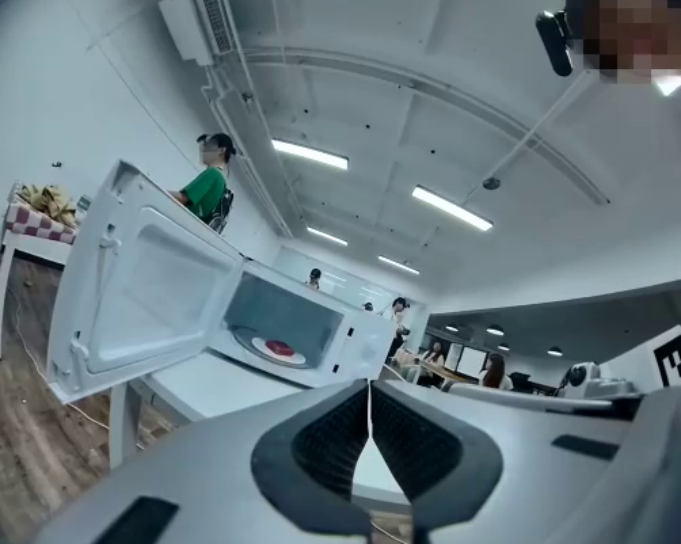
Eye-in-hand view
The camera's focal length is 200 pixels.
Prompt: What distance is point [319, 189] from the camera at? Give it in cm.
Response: 489.4 centimeters.

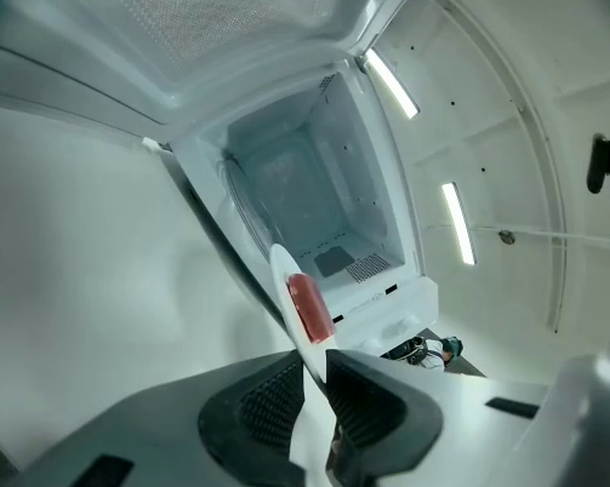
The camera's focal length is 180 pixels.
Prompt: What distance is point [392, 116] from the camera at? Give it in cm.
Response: 314.3 centimeters.

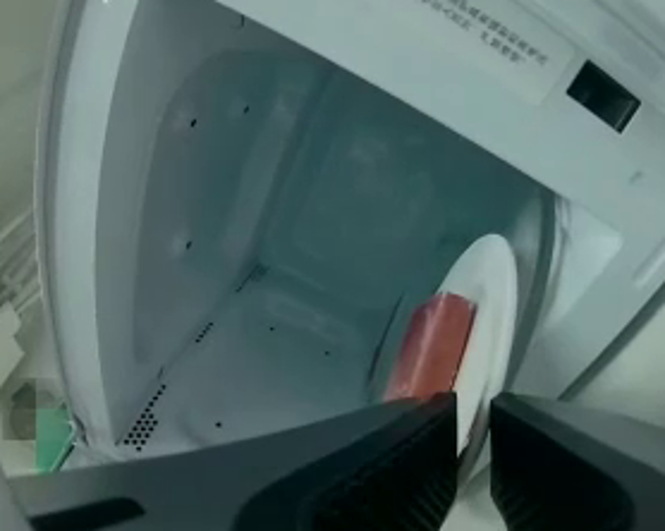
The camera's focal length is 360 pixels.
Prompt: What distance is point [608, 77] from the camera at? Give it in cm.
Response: 6.9 centimeters.

